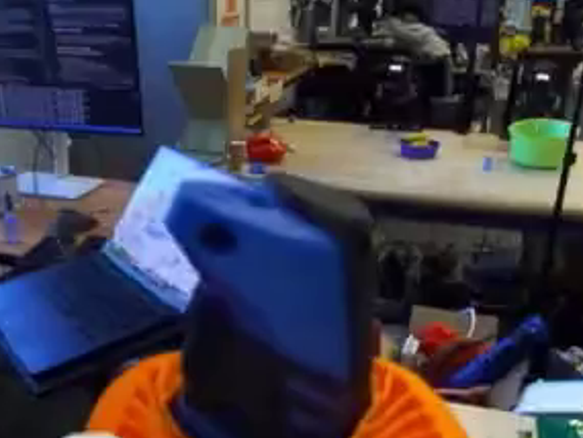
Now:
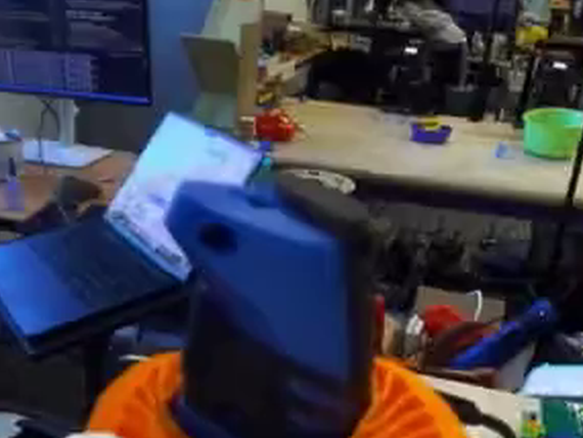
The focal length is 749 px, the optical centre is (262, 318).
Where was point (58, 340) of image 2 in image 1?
[62, 377]
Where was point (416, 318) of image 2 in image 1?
[411, 338]
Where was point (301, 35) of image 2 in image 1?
[287, 54]
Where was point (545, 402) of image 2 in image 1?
[539, 419]
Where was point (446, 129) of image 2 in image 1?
[434, 144]
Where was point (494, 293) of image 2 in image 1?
[486, 310]
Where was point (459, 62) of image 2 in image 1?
[444, 75]
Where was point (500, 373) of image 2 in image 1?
[494, 391]
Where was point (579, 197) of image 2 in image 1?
[567, 206]
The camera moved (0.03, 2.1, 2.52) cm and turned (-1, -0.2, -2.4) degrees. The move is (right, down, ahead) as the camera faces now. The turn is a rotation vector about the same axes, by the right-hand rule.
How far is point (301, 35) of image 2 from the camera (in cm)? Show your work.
Same point in image 1: (287, 54)
Lens distortion: small
With the camera's turn undone = (287, 54) rotated by (1, 0.2, 2.4) degrees = (301, 41)
Disparity in y = 41 − 35 = 6 px, too small to triangulate
Estimated depth ≈ 428.6 cm
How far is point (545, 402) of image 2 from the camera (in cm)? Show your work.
Same point in image 1: (539, 419)
Lens distortion: small
With the camera's turn undone = (539, 419) rotated by (1, 0.2, 2.4) degrees = (537, 417)
Disparity in y = 417 − 402 = 15 px
Pixels from centre = 417 − 318 = 99 px
Depth = (focal length × move down − pixels from centre × move ahead) ÷ disparity = (749 × 2.1 − 99 × 2.52) ÷ 15 = (1572.9 − 249.48) ÷ 15 = 1323.42 ÷ 15 = 88.2 cm
